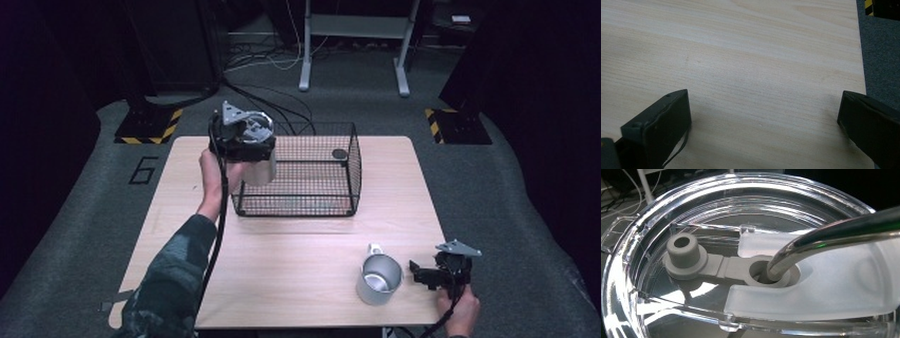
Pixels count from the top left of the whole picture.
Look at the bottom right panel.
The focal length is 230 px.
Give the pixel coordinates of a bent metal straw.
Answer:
[867, 226]

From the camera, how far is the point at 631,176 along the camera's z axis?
1.869m

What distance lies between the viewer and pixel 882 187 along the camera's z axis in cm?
115.1

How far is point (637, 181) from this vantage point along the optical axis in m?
1.927

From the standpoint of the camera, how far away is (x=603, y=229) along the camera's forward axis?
1607 millimetres

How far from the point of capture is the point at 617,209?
1804 mm

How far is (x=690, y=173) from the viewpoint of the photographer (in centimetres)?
222.8

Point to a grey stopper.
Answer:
(684,257)

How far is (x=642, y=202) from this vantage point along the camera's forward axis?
1.880 meters

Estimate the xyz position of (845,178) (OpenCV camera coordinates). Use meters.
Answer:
(0.517, -0.408, 1.307)

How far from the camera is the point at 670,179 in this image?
7.065 ft
